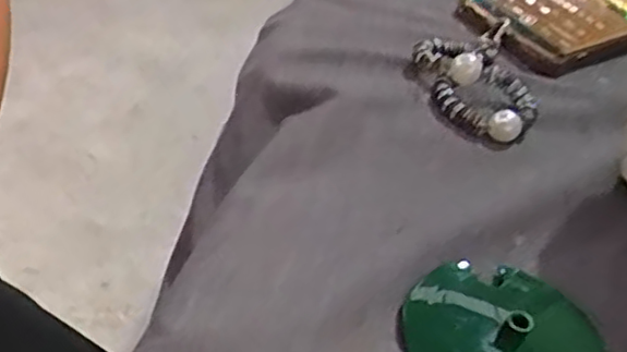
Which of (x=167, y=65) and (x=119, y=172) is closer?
(x=119, y=172)

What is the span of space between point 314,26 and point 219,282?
0.646 ft

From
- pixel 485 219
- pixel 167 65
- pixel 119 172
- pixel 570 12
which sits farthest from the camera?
pixel 167 65

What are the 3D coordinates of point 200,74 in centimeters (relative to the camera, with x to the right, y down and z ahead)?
(-24.3, -21.4, 146.1)

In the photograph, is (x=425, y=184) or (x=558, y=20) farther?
(x=558, y=20)

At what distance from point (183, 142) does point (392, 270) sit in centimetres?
104.3

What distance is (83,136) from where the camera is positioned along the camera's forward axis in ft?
4.256

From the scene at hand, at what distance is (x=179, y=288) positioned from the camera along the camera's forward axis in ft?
0.859

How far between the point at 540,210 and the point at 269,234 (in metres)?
0.129

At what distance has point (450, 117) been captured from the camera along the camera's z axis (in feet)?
1.196

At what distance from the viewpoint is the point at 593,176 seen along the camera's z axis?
1.119 ft

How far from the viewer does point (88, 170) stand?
124.8 cm

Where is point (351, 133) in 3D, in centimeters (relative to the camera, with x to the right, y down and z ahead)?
(1.8, -2.0, 34.4)

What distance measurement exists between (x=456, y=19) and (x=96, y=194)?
918 mm

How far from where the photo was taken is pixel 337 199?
12.01 inches

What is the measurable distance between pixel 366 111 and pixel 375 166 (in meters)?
0.038

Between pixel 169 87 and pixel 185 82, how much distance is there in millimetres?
37

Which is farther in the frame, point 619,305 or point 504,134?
point 504,134

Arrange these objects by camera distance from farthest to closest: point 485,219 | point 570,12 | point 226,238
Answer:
point 570,12 > point 485,219 > point 226,238

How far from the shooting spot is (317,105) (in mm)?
358

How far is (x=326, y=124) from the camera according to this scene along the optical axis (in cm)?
34.8

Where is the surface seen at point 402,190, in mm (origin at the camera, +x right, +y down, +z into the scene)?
(40, 7, 322)

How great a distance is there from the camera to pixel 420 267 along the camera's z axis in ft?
0.964
